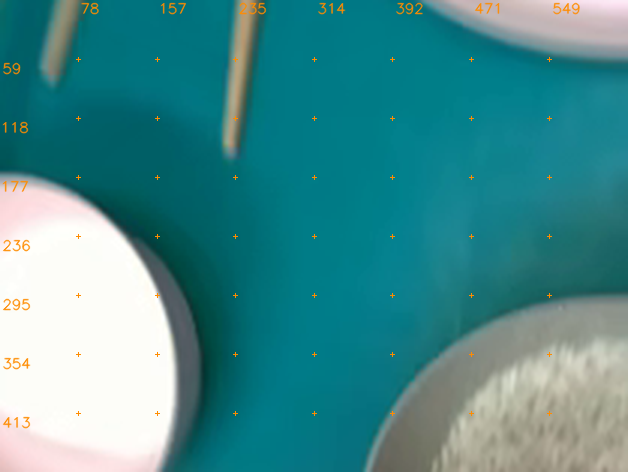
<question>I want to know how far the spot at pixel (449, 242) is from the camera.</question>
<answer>11.9 inches</answer>
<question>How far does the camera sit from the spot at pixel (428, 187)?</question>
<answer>12.0 inches</answer>
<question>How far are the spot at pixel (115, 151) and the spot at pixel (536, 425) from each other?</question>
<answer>6.3 inches</answer>
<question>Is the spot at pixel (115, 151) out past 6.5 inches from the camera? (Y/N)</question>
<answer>Y</answer>
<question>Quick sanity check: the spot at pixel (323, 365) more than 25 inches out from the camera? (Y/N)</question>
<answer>N</answer>
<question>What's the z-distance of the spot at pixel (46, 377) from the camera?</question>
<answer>13.2 inches</answer>
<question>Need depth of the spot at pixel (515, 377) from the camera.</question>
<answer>11.5 inches</answer>
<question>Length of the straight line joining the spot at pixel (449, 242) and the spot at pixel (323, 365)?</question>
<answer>2.1 inches</answer>
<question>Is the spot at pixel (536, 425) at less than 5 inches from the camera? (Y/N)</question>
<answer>N</answer>
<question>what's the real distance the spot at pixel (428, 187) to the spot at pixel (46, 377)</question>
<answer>5.7 inches</answer>
